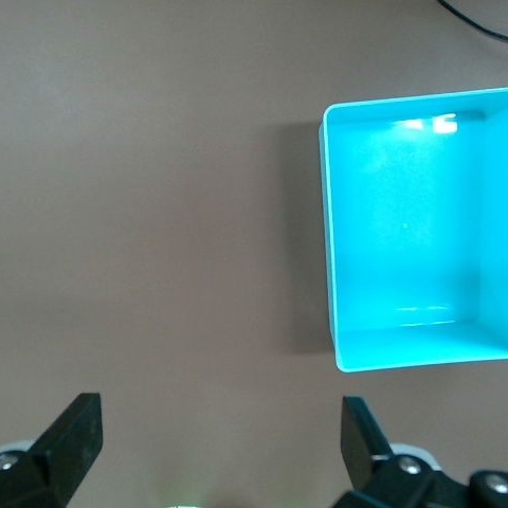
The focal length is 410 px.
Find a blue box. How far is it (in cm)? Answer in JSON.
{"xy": [432, 175], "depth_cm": 55.9}
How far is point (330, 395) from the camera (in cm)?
62.8
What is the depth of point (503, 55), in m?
0.526
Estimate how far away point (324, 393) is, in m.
0.627
